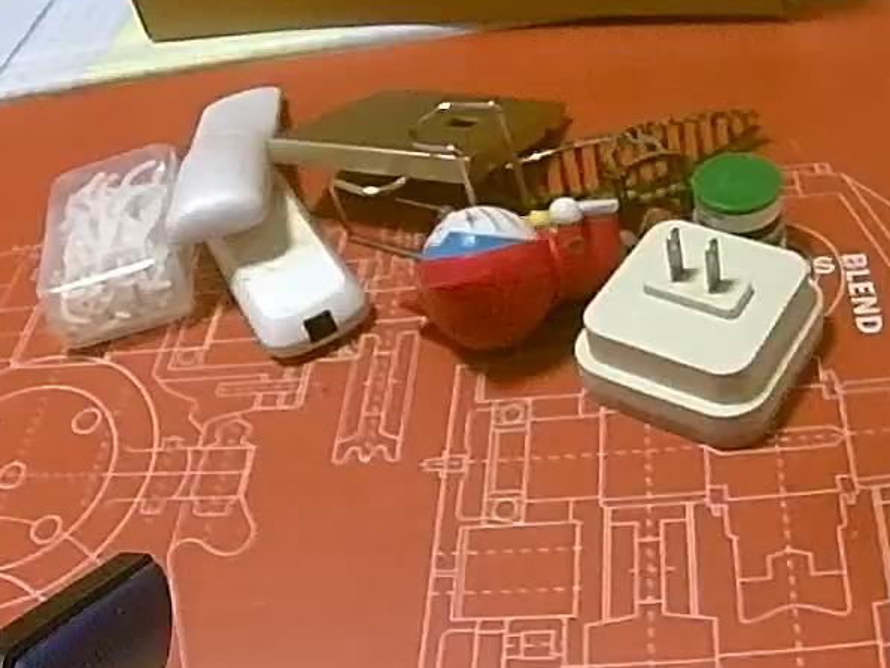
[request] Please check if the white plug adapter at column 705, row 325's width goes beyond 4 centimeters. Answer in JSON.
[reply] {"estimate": true}
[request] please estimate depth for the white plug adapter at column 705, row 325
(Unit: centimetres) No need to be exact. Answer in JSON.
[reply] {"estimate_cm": 32}
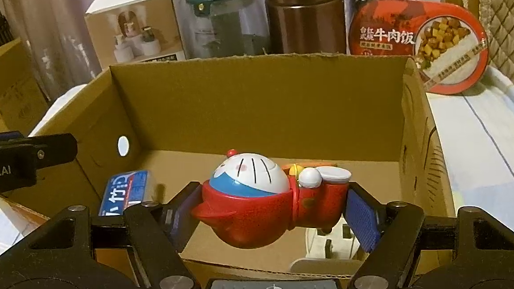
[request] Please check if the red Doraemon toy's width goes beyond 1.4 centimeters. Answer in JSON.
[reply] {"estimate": true}
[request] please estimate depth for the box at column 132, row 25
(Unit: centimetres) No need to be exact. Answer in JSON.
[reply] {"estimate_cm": 42}
